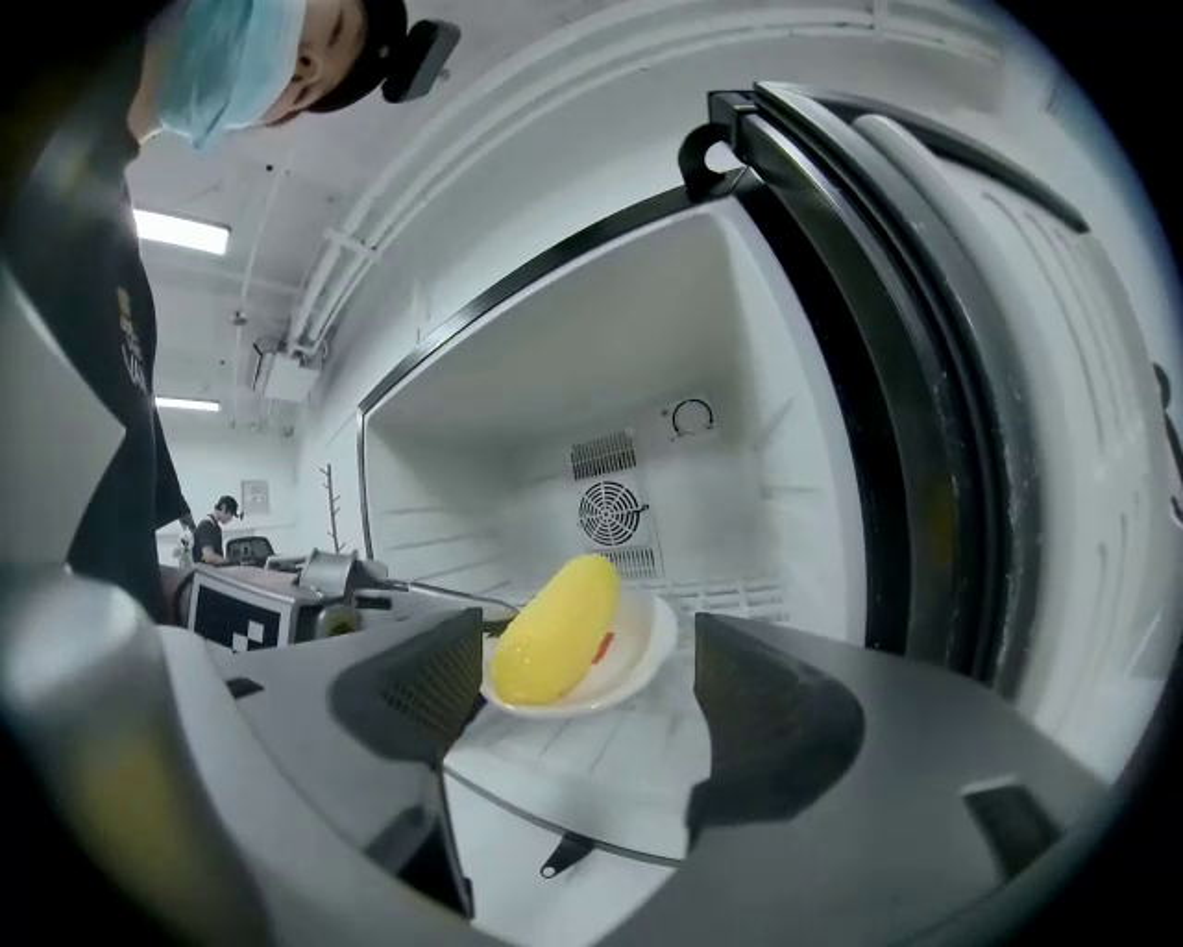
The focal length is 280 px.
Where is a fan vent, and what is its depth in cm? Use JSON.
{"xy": [612, 513], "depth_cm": 33.9}
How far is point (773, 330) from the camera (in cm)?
10.4
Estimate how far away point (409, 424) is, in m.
0.286
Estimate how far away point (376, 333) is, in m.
1.650
